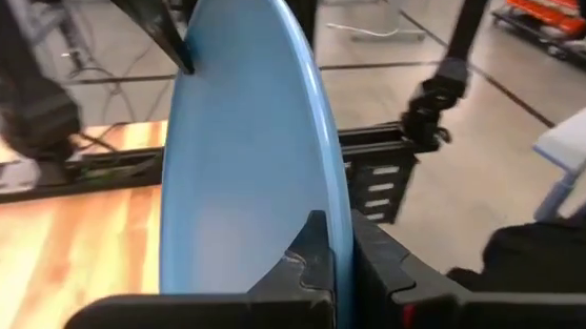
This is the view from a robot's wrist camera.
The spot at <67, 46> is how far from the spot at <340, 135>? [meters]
2.594 m
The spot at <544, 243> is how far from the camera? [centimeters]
63.8 cm
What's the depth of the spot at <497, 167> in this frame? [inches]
64.6 in
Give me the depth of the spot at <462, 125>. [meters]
1.915 m
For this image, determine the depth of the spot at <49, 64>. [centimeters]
241.2 cm
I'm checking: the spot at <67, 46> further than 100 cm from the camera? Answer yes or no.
yes
